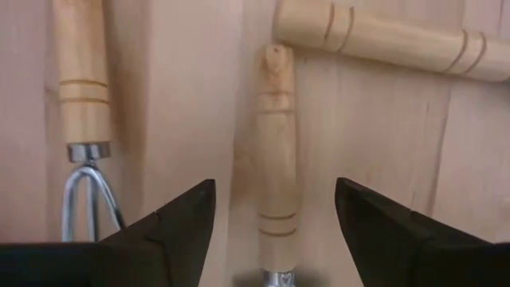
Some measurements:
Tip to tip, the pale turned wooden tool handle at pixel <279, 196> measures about 4 inches.
